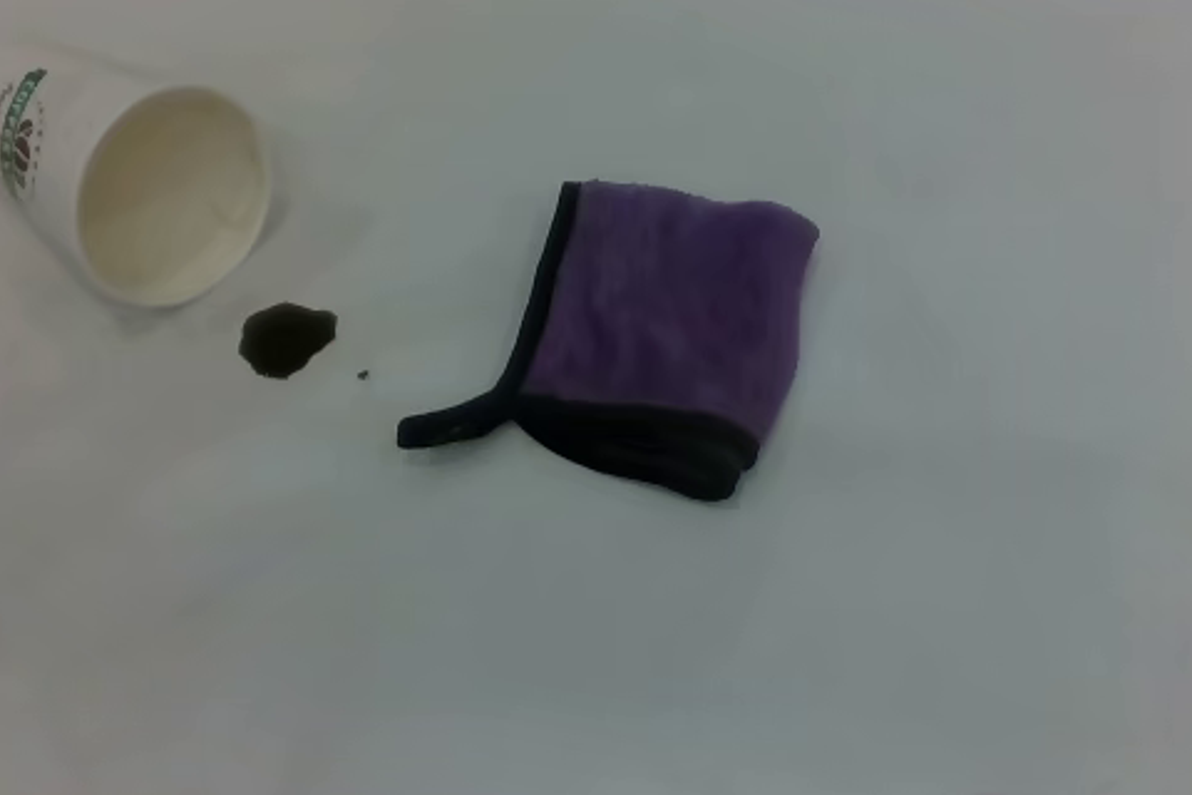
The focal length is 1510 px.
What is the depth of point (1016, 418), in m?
0.57
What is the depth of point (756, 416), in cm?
56.5
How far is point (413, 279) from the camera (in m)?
0.62
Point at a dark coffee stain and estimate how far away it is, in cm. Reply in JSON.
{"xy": [281, 336], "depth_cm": 61.3}
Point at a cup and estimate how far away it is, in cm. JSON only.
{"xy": [142, 180], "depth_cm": 60.9}
